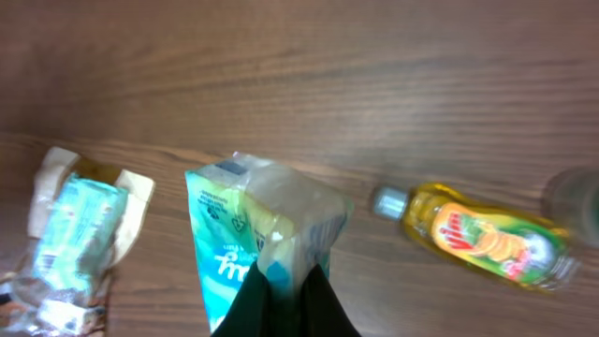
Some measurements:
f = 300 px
Operator: Is the 4 in finger gap wide enough to fit the yellow bottle? Write 1 for yes and 0 for no.
Robot: 1
Operator: With respect to the teal wipes packet at (71, 256), what is the relative position of the yellow bottle at (498, 240) along the camera's left/right, up/down and forward/back axes? [inches] Use signs: + is right and up and forward.
Robot: +16, +1, -3
